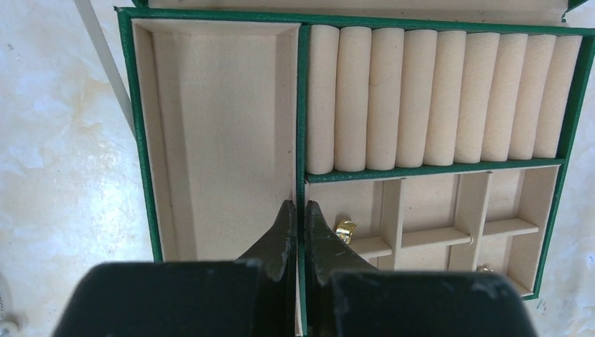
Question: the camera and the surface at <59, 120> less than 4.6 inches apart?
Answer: no

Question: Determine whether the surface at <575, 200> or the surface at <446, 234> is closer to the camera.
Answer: the surface at <446, 234>

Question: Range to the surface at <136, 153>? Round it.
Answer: 8 inches

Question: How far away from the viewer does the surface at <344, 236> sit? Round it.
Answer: 7 inches

